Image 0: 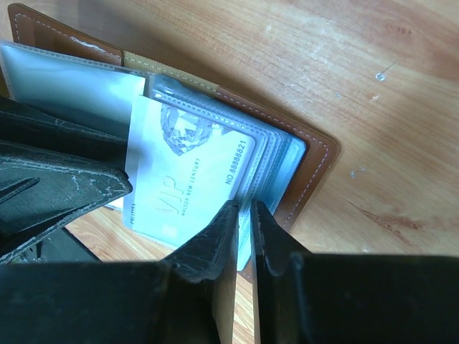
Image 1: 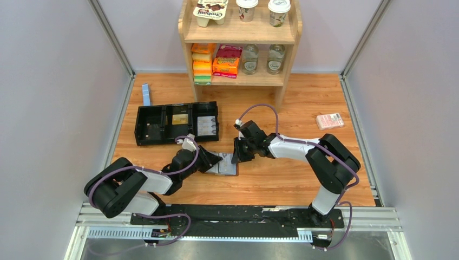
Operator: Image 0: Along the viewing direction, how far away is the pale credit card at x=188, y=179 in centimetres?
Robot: 14.4cm
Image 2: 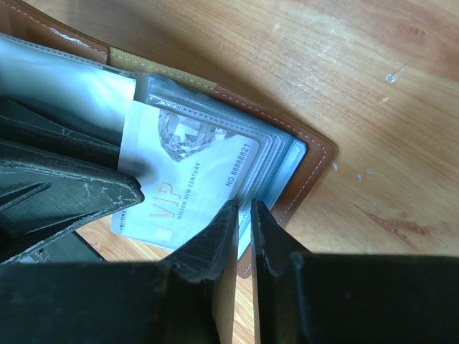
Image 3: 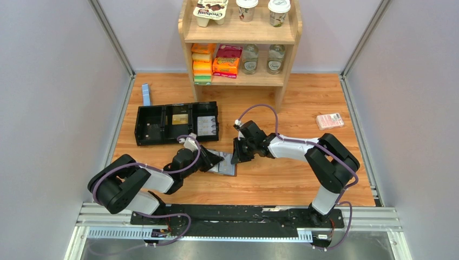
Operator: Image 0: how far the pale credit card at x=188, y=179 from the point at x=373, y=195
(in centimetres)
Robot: 8.1cm
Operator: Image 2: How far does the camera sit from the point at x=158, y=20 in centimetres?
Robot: 15.1cm
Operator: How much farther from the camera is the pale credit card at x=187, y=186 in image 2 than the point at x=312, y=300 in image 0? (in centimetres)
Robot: 10.9cm
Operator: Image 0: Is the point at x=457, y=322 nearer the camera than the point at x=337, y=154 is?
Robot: Yes
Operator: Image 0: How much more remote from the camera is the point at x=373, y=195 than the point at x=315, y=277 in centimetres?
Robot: 9.3cm
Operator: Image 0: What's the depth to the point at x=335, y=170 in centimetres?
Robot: 13.0cm
